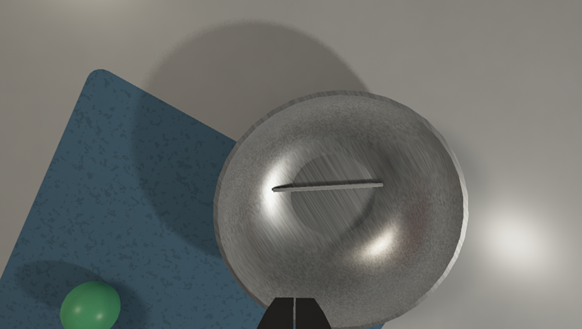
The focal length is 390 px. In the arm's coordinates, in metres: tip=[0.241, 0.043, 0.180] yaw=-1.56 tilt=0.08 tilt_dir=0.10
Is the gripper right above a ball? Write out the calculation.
Ball: at (90, 306)
Spot straight below the gripper: (297, 181)
Offset right in the image: about -0.154 m
Offset up in the image: about -0.091 m
Image right, in the arm's axes = (cos(yaw), sin(yaw)) = (cos(-1.56), sin(-1.56)) = (0.011, -1.000)
Image up, in the arm's axes = (-sin(yaw), cos(yaw)) = (1.000, 0.011)
Move = offset right * image right + offset up * image up = -0.154 * (0.011, -1.000) + (-0.091) * (1.000, 0.011) = (-0.093, 0.153) m
Goal = tip + move = (0.241, 0.043) + (-0.093, 0.153) = (0.148, 0.196) m
Distance to move = sqrt((-0.093)^2 + 0.153^2) = 0.179 m
Lined up (within 0.02 m)? 0.179 >= 0.02, so no
